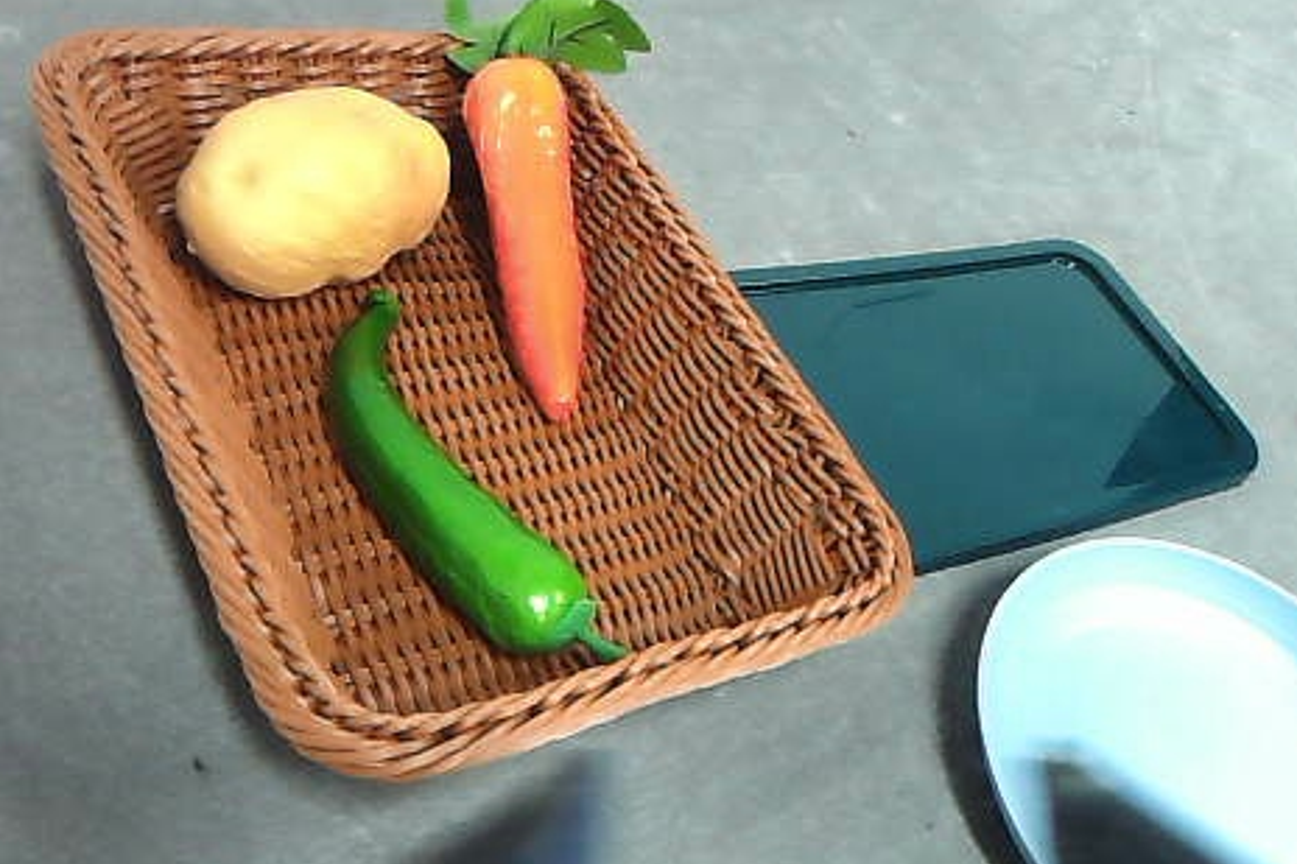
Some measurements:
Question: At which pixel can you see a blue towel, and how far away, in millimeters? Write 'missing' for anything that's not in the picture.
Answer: missing

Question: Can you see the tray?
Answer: Yes

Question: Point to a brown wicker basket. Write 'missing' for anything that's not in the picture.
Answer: (809,457)

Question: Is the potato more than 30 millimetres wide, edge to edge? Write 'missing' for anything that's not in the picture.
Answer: Yes

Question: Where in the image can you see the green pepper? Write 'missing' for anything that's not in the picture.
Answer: (445,496)

